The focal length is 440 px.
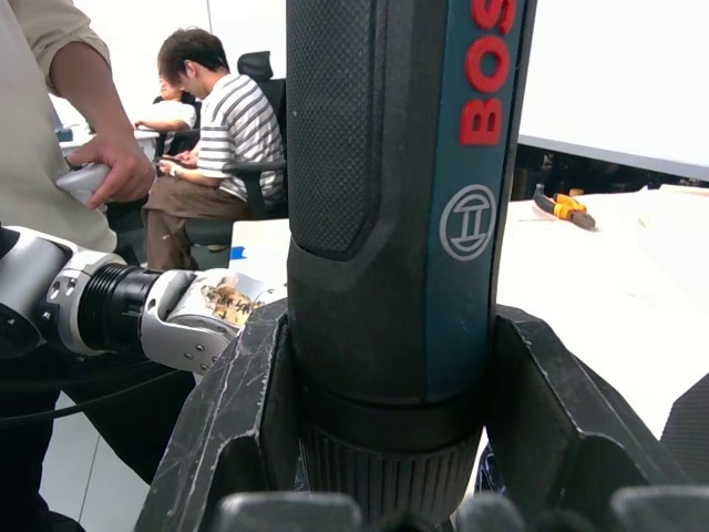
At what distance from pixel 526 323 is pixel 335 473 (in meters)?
0.045

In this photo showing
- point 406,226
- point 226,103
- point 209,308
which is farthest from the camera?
point 226,103

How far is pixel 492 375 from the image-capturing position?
0.261 feet

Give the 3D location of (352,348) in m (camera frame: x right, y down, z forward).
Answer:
(0.000, 0.013, 0.068)

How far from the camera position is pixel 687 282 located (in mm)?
447

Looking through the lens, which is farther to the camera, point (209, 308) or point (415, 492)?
point (209, 308)

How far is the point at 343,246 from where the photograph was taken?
64 mm

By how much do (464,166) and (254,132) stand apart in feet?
5.412

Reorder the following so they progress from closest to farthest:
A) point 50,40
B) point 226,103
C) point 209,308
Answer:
point 209,308 → point 50,40 → point 226,103

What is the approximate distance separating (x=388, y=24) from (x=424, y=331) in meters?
0.042

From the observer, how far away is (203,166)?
163.1 cm

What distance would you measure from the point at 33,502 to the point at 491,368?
0.876 m

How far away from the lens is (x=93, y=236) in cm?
63.0

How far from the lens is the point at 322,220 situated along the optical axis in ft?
0.214

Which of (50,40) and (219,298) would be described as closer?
(219,298)

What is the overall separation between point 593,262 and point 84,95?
0.692 meters

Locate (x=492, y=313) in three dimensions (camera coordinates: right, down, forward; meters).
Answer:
(0.023, 0.008, 0.072)

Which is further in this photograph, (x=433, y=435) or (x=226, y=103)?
(x=226, y=103)

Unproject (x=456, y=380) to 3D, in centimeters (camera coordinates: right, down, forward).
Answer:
(1.7, 1.9, 7.2)

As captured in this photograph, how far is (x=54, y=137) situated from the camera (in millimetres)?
583

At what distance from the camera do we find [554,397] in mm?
61

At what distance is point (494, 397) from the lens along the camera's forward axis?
3.12 inches

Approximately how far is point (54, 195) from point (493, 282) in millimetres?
657
